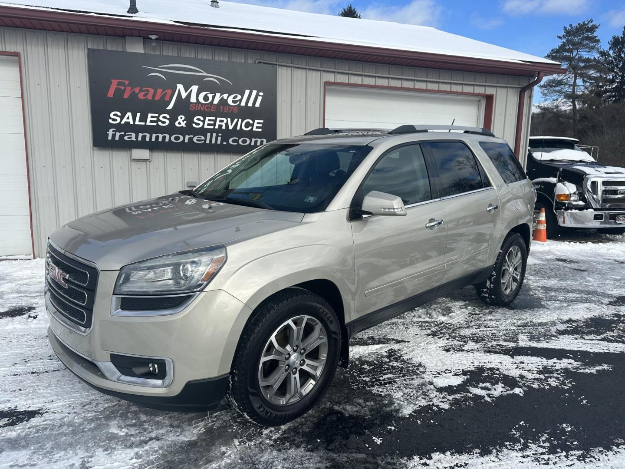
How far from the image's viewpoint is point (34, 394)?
3.06 meters

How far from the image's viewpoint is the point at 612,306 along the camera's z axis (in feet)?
16.9

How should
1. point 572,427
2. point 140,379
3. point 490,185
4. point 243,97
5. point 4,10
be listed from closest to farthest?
point 140,379, point 572,427, point 490,185, point 4,10, point 243,97

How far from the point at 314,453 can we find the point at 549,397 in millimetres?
1756

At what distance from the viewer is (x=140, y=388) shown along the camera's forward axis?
2344 millimetres

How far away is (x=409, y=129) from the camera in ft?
12.8

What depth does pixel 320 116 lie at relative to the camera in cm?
840

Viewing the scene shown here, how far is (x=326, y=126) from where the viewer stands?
8.64 meters

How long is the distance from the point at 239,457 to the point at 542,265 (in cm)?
607

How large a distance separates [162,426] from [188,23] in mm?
6275

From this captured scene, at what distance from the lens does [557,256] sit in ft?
25.2

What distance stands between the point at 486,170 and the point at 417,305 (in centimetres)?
165

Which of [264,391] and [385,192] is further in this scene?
[385,192]

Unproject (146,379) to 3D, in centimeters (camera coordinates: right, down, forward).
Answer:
(-86, 75, 237)

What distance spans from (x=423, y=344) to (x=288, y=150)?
2.07 m

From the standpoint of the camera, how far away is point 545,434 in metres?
2.73

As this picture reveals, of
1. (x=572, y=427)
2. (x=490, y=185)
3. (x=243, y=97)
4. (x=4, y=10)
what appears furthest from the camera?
(x=243, y=97)

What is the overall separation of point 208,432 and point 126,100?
5931 mm

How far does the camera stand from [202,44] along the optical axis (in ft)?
24.3

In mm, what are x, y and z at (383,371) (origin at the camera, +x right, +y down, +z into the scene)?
(547, 1050, 3490)

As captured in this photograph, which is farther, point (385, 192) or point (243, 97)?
point (243, 97)

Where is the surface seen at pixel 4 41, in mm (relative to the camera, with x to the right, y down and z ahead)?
(-4435, -2768, 6547)

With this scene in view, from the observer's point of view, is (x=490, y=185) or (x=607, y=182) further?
(x=607, y=182)
